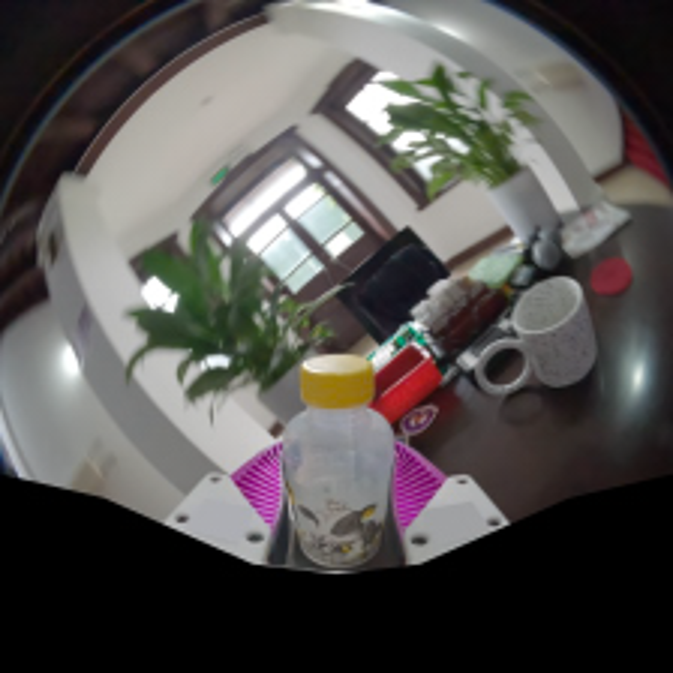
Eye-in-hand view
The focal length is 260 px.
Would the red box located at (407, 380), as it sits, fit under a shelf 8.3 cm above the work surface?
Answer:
yes
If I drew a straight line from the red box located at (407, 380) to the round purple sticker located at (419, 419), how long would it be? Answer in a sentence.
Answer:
The red box located at (407, 380) and the round purple sticker located at (419, 419) are 6.1 cm apart.
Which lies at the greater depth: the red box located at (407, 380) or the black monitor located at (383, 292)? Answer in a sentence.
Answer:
Comparing the black monitor located at (383, 292) and the red box located at (407, 380), the more distant object is the black monitor.
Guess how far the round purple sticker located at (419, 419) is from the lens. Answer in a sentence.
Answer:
The depth of the round purple sticker located at (419, 419) is 35.8 cm.
